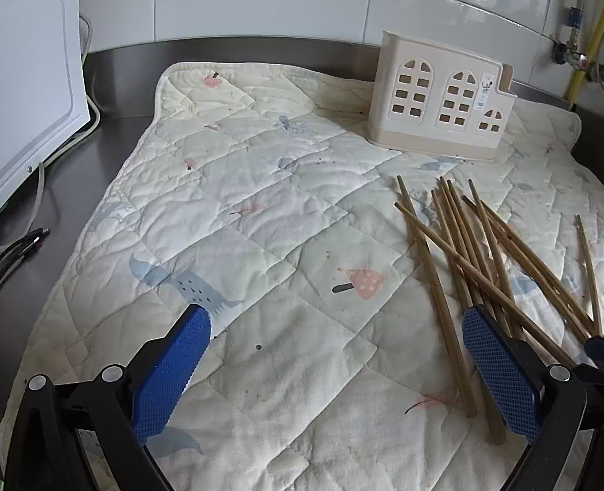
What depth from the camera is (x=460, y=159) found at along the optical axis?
1.203 ft

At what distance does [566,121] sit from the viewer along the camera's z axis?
410 millimetres

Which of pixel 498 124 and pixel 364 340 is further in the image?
pixel 498 124

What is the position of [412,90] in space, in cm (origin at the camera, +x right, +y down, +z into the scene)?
(12.7, -18.1, 31.4)

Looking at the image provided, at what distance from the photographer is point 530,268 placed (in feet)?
0.714

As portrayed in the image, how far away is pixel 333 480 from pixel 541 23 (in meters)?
0.675

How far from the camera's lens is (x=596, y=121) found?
1.348ft

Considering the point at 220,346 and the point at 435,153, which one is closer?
the point at 220,346

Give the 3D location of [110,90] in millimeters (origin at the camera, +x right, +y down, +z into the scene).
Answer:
(-336, -250, 409)

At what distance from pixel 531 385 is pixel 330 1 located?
0.482 metres

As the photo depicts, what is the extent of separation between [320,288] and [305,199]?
3.86 inches

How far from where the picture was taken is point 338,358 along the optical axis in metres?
0.167

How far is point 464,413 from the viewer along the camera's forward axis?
0.139 metres

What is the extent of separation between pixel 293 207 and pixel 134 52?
0.392 m

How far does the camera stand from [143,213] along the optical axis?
0.245 m

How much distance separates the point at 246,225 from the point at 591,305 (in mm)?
316

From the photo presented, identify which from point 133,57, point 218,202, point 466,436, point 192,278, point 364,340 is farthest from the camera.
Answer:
point 133,57

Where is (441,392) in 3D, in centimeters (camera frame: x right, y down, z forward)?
(7.6, 8.6, 15.1)

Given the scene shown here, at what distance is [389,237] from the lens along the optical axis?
244 millimetres

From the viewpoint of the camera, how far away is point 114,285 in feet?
0.617

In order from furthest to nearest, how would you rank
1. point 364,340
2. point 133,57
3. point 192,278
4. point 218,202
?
point 133,57
point 218,202
point 192,278
point 364,340

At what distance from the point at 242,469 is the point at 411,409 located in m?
0.093

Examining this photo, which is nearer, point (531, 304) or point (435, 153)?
point (531, 304)
